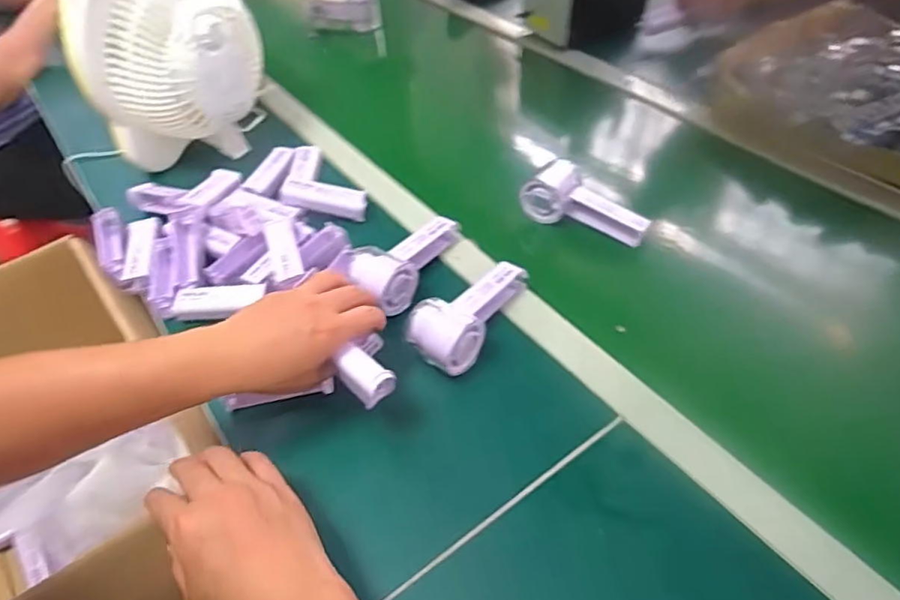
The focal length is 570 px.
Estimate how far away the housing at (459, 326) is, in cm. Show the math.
Opposite edges: (508, 262), (437, 368)
Actual span ≈ 12.9 cm
Apparent span = √((508 - 437)² + (368 - 262)²) = 128 px
Distance from the camera = focal length · actual span / apparent span = 570 · 12.9 / 128 = 57.4 cm
